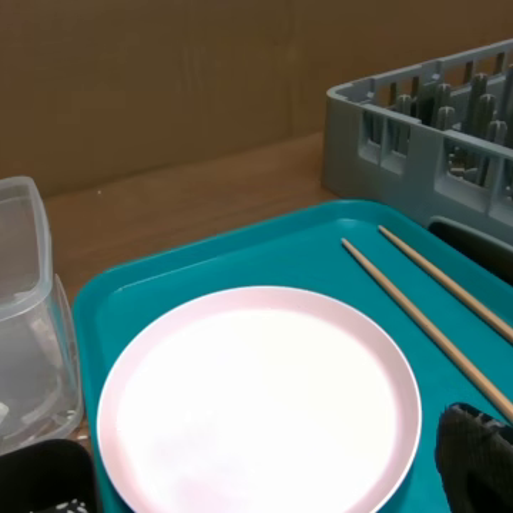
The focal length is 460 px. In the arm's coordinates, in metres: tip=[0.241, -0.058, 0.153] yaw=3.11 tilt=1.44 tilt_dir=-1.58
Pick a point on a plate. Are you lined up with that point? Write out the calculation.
Plate: pixel (260, 418)
Where the gripper would land, going straight down: below the picture
Error right in the picture ≈ 0.009 m
Error up in the picture ≈ 0.117 m
Picture right, in the arm's axes = (cos(yaw), sin(yaw)) = (cos(3.11), sin(3.11)) = (-1.000, 0.032)
Picture up, in the arm's axes = (-sin(yaw), cos(yaw)) = (-0.032, -1.000)
Move = error right × picture right + error up × picture up = 0.009 × (-1.000, 0.032) + 0.117 × (-0.032, -1.000) = (-0.013, -0.117) m
Target = tip + move = (0.241, -0.058) + (-0.013, -0.117) = (0.228, -0.175) m
Distance to move = √((-0.013)² + (-0.117)²) = 0.118 m
Lined up (within 0.02 m)? 0.118 ≥ 0.02, so no
